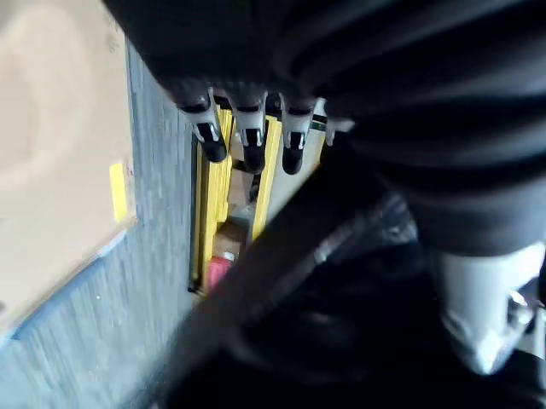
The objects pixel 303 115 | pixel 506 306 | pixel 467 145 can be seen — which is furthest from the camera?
pixel 303 115

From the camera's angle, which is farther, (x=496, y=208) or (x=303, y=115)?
(x=303, y=115)

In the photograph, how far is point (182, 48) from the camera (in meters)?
0.090

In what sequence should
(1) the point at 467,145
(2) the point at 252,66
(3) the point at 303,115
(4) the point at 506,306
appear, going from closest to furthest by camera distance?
(1) the point at 467,145, (2) the point at 252,66, (4) the point at 506,306, (3) the point at 303,115

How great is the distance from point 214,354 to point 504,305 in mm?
146

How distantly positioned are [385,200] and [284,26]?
0.089 metres

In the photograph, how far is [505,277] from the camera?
10.5 centimetres

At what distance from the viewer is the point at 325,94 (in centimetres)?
9.0

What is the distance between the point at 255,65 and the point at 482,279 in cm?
12.3

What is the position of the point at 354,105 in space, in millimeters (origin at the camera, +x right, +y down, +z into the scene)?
(24, -36, 84)

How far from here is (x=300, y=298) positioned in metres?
0.161

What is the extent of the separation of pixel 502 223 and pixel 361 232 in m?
0.071

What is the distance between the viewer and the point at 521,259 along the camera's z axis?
3.98 inches

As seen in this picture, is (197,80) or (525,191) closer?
(525,191)

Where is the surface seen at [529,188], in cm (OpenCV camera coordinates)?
(7.3, -0.9, 7.6)

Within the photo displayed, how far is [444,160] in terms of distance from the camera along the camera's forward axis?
78 millimetres

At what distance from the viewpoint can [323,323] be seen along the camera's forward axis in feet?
0.514

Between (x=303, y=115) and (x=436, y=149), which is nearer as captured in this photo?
(x=436, y=149)

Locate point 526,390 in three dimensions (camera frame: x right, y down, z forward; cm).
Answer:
(14.4, 10.0, 14.8)

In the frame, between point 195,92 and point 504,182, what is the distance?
134 mm

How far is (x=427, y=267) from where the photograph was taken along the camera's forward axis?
0.406 ft

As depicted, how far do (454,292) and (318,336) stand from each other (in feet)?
0.247

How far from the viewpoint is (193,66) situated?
0.330ft
